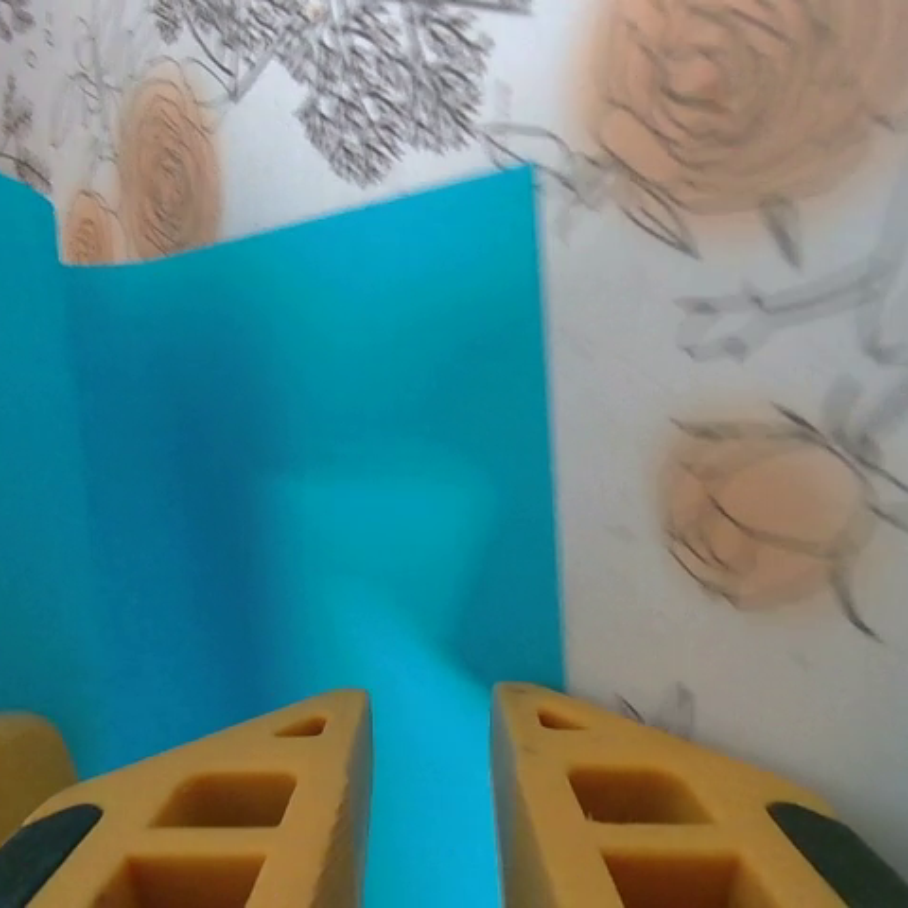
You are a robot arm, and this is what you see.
Laterally, the paper at [256, 475] lies away from the gripper tips by 2.8 cm to the left.
The paper at [256, 475] sits 12.1 cm from the camera.
